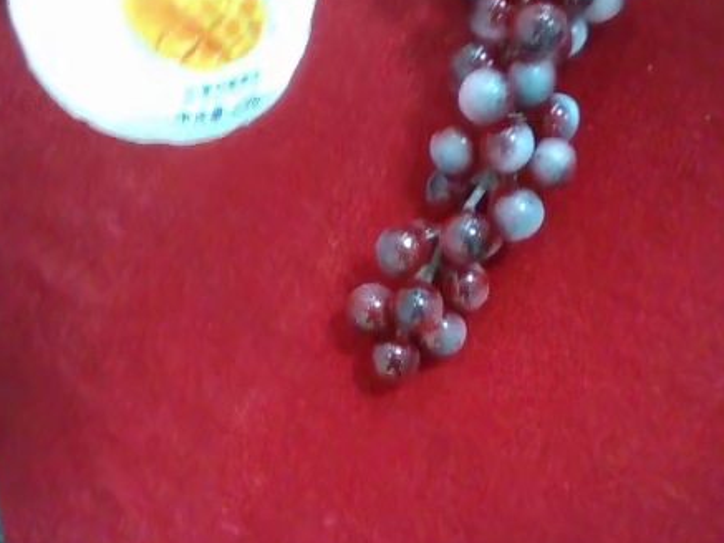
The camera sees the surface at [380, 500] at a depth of 364 millimeters.
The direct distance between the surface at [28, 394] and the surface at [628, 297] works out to 224 millimeters.
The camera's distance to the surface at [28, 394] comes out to 380 millimeters.
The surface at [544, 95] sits 342 millimeters from the camera.
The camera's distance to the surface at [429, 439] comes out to 365 millimeters.
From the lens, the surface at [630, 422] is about 360 millimeters away.
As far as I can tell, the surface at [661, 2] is 378 millimeters from the camera.
